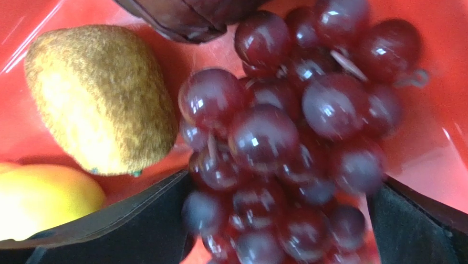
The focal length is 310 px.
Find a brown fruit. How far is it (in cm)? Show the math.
Location: (94, 76)
Opposite edges: (76, 27), (128, 173)
Apparent span = sqrt((128 - 76)^2 + (173 - 27)^2) = 155 px
Physical span: about 6.1 cm
Depth = focal length * physical span / apparent span = 310 * 6.1 / 155 = 12.2 cm
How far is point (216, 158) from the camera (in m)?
0.11
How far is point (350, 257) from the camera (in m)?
0.13
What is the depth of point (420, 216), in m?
0.09
